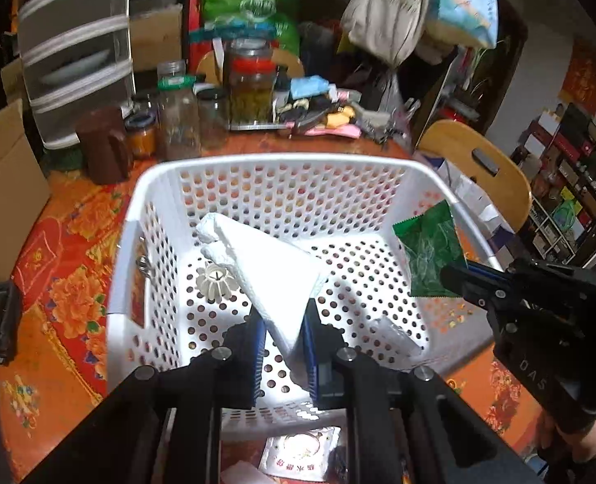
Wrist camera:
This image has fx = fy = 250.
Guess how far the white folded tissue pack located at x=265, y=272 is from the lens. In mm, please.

Relative to the camera, the white folded tissue pack located at x=265, y=272 sits at a depth of 108 millimetres.

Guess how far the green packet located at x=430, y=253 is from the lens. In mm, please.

Relative to the camera, the green packet located at x=430, y=253 sits at a depth of 168 millimetres.

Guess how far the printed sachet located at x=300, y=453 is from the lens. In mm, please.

Relative to the camera, the printed sachet located at x=300, y=453 sits at a depth of 168 millimetres.

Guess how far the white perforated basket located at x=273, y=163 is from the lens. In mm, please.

Relative to the camera, the white perforated basket located at x=273, y=163 sits at a depth of 227 millimetres.

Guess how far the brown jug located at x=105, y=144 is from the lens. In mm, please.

Relative to the camera, the brown jug located at x=105, y=144 sits at a depth of 282 millimetres.

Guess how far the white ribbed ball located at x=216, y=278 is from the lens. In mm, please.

Relative to the camera, the white ribbed ball located at x=216, y=278 sits at a depth of 238 millimetres.

